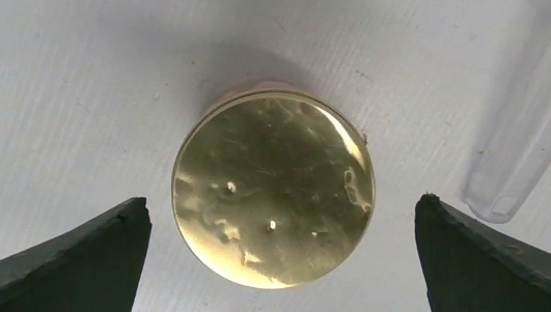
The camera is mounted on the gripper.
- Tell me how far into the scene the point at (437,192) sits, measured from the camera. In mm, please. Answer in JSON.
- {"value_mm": 261}
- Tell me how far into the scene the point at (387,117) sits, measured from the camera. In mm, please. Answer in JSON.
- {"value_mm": 244}
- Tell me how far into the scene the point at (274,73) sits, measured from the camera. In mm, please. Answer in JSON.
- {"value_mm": 232}
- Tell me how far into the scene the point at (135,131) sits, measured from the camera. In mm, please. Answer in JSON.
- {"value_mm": 237}
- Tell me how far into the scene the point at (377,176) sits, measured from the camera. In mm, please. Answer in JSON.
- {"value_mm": 255}
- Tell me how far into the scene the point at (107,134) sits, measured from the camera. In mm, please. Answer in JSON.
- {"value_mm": 236}
